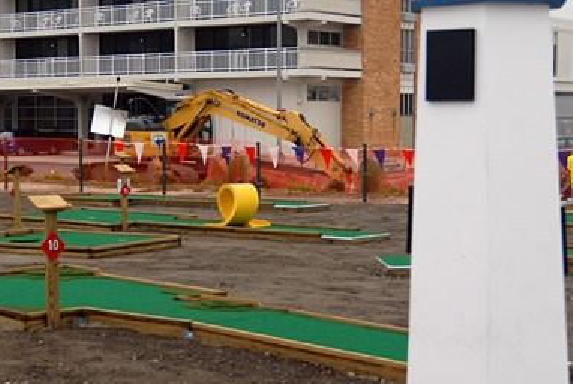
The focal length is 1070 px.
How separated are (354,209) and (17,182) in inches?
359

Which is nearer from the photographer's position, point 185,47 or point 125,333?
point 125,333

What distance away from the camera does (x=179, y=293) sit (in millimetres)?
11449

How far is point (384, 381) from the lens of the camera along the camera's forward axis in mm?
7944

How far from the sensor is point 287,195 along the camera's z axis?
28.7 metres

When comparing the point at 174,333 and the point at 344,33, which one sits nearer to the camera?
the point at 174,333

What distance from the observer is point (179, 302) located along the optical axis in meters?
10.9

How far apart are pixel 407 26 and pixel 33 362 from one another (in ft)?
155

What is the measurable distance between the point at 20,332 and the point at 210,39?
142 ft

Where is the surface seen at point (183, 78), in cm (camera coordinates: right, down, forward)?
(-495, -545, 5132)

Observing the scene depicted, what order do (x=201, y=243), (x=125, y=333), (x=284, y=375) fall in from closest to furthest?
(x=284, y=375) < (x=125, y=333) < (x=201, y=243)

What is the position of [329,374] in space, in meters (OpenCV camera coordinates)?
(0.33, 1.40, 8.22)

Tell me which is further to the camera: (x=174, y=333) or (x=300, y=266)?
(x=300, y=266)

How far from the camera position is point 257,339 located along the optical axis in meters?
8.85

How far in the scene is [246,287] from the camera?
12.9 m

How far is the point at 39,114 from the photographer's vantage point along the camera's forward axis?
60695 millimetres

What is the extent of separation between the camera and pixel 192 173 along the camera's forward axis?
3155cm

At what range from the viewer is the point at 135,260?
15437mm

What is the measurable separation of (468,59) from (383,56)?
49.5 metres

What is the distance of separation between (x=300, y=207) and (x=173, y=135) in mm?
10293

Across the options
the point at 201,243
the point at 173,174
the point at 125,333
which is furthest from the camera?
the point at 173,174

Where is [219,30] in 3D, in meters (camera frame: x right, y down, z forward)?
(-3.24, -7.82, 51.76)

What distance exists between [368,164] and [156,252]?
13.0 m
